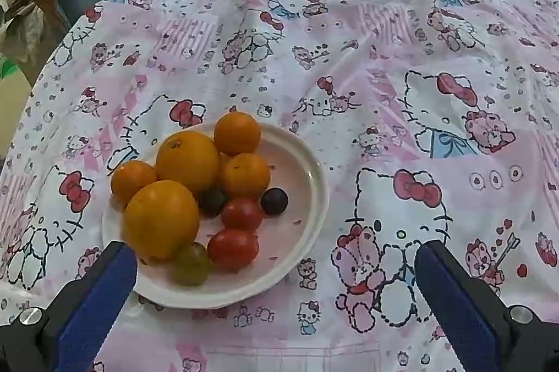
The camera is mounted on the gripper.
Tell me whether the fruit plate seen at (x=287, y=237) is left or right of the orange seen at (x=162, y=217) in the image.
Answer:
right
Does the round red tomato seen at (x=232, y=249) measure less than 8 centimetres in width?
Answer:
Yep.
Picture-wise, is the cloth seen at (x=476, y=111) up or down from the round red tomato seen at (x=232, y=249)?
Answer:
up
Seen in the photo, is the cloth seen at (x=476, y=111) positioned left or right of the round red tomato seen at (x=232, y=249)?
Answer:
right
